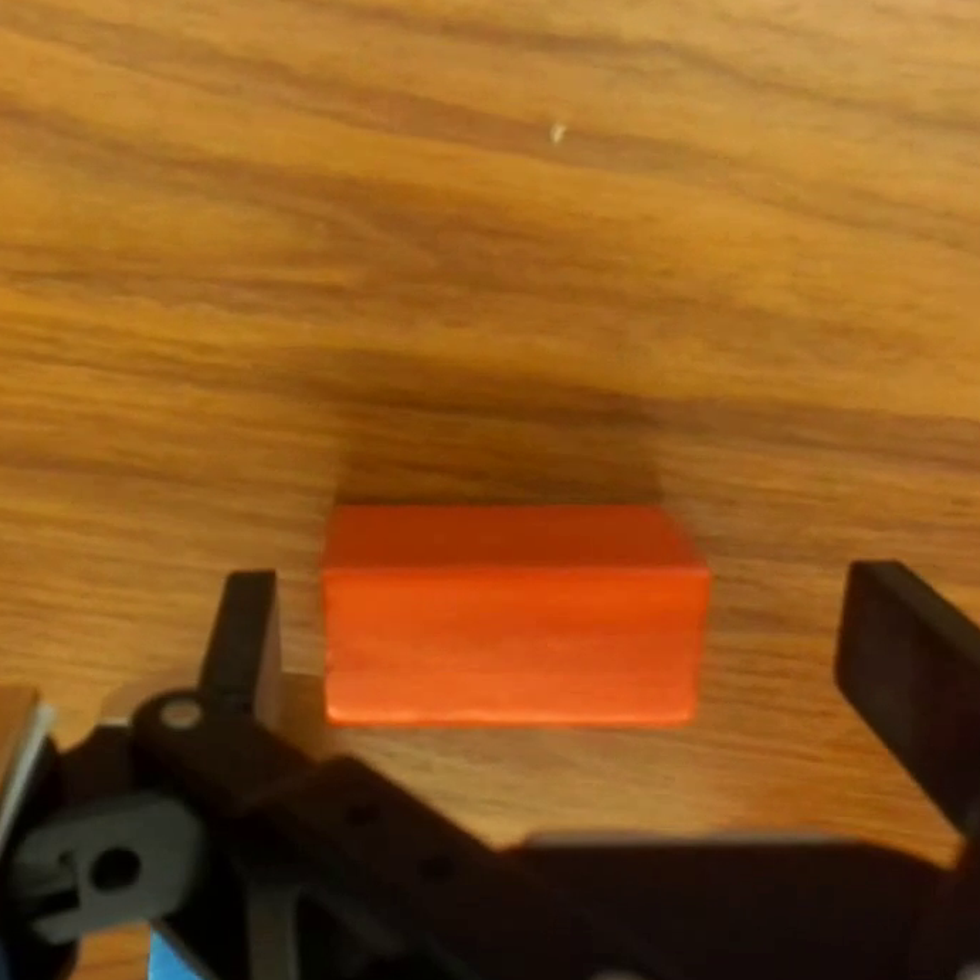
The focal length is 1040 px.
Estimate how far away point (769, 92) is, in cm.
16.4
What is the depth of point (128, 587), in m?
0.195
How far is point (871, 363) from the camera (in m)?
0.178
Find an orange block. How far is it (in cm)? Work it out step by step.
Position in the image: (511, 610)
Opposite edges: (325, 614), (704, 614)
Span in the image = 704 - 325 = 379 px
True span ≈ 5.8 cm
Distance = focal length * true span / span in the image = 1040 * 5.8 / 379 = 15.9 cm
